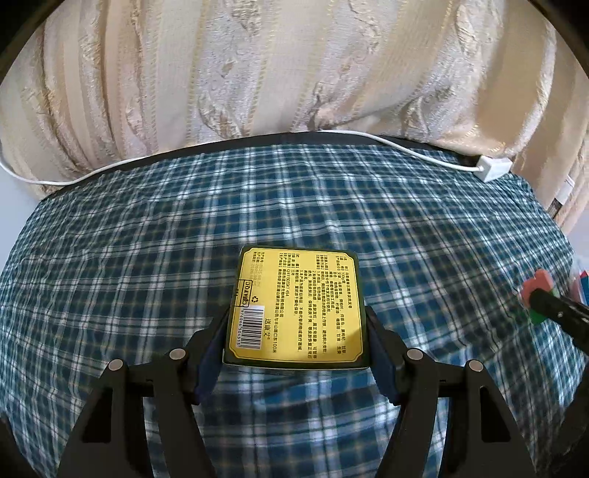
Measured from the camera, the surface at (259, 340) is 9.1 centimeters away.
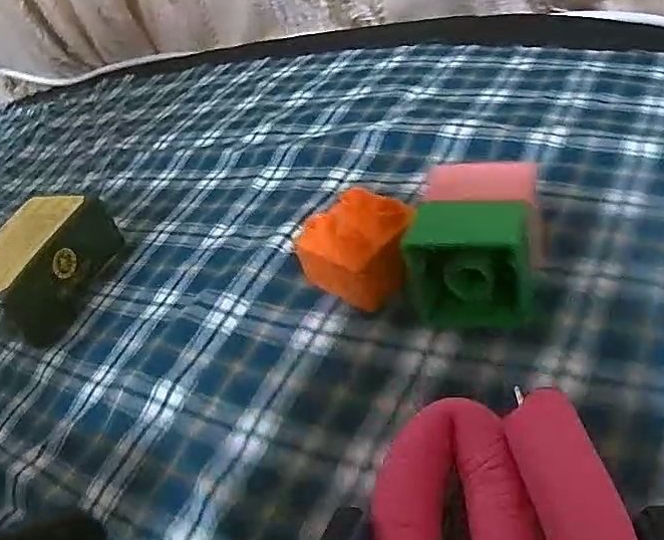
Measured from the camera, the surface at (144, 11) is 50.7 centimeters away.
